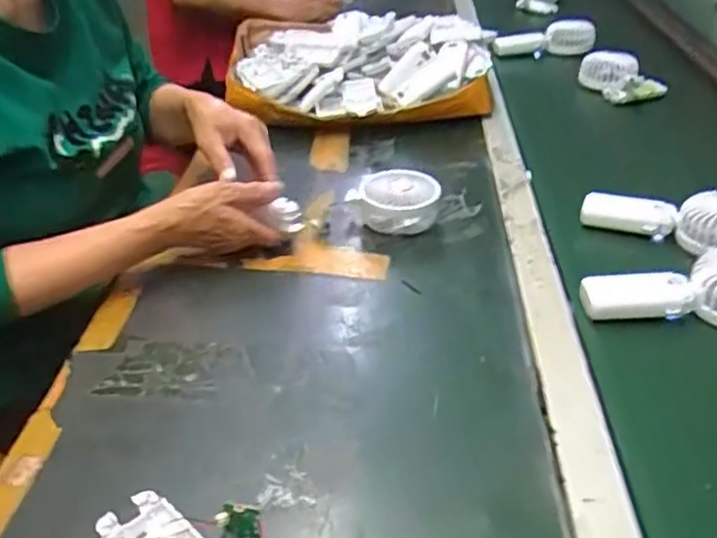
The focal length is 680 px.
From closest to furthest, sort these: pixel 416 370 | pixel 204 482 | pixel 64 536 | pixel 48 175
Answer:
pixel 64 536, pixel 204 482, pixel 416 370, pixel 48 175

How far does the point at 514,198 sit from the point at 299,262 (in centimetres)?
26.8

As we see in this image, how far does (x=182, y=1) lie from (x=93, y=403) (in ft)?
3.432

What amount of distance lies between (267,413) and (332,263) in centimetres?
21.2

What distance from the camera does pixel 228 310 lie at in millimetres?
639

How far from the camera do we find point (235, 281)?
27.08 inches

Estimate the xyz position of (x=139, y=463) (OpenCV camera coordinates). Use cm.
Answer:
(-15.7, 13.9, 48.6)

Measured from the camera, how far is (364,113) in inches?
36.64

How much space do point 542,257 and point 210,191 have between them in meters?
0.334

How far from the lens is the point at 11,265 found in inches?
24.66

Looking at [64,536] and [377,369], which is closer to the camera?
[64,536]

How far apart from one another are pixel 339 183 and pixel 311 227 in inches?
4.18

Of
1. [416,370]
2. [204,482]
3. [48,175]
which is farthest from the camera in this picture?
[48,175]

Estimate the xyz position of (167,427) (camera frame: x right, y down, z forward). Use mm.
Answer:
(-147, 122, 521)

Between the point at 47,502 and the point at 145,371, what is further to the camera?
the point at 145,371

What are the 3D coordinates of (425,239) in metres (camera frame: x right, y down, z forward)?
(0.074, -0.032, 0.745)

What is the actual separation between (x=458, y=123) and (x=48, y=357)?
615mm

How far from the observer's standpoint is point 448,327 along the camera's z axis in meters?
0.607

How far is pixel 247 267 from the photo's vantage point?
0.711 m

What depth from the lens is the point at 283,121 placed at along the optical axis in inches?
37.86

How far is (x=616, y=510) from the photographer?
0.442m

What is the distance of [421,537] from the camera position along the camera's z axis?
0.432m
